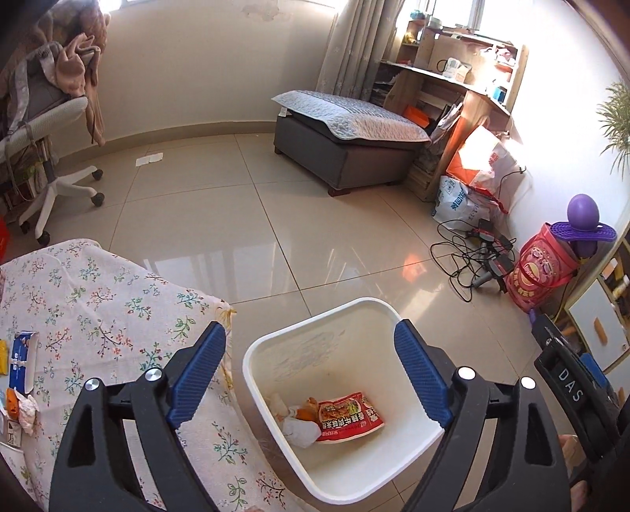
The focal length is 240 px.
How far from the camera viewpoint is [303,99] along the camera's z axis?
0.969 m

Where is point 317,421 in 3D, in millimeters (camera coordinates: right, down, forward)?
(14, 303, 386)

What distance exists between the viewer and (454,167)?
100.3cm

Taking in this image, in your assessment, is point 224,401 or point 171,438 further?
point 224,401

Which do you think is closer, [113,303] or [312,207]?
[113,303]

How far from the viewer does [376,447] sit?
331mm

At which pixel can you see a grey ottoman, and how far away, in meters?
(328, 155), 0.959 meters

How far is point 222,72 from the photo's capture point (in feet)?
3.681

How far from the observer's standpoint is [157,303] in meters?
0.271

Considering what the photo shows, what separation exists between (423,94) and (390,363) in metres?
1.735

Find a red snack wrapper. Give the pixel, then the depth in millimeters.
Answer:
(349, 418), 369 millimeters

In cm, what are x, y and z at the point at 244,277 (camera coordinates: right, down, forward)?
(-18.6, 4.6, 66.5)

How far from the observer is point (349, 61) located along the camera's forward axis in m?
1.114

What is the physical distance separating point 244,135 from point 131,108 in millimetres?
849

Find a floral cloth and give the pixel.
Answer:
[102, 307]

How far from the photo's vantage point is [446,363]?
7.6 centimetres

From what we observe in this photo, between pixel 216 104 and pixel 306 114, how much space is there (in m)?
0.808

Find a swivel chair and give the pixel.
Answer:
[49,172]

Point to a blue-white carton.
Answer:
(24, 360)

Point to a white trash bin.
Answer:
(410,449)

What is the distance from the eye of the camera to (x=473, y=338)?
2.088 ft

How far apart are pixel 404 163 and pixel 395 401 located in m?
1.157

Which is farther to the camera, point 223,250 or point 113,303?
point 223,250
